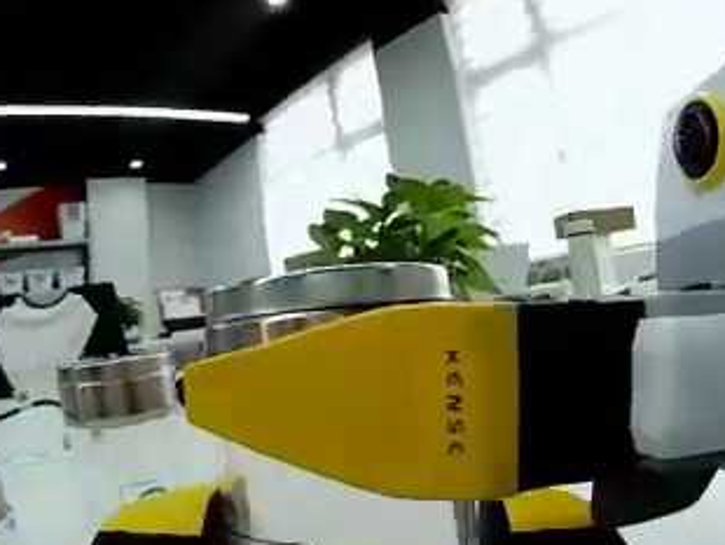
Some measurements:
Query: From where this photo was taken, how far away is pixel <321, 157>? Measure in m. Round it. Return JSON.
Result: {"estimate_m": 3.9}
Query: Which would the camera see as farther away: pixel <3, 216> or pixel <445, 17>? Return JSON.
Result: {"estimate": "pixel <3, 216>"}
Query: What's the 3D distance pixel <321, 157> to pixel <429, 36>? Measure in m. Round it. Return JSON.
Result: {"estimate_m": 1.4}
Query: Where along the depth axis is pixel <429, 36>, counting from the camera? Measure in m. Round it. Return JSON.
Result: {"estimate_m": 2.9}
Query: I want to know how far pixel <391, 122> is from the camera. Measure in m. Round it. Return JSON.
Result: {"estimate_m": 3.2}
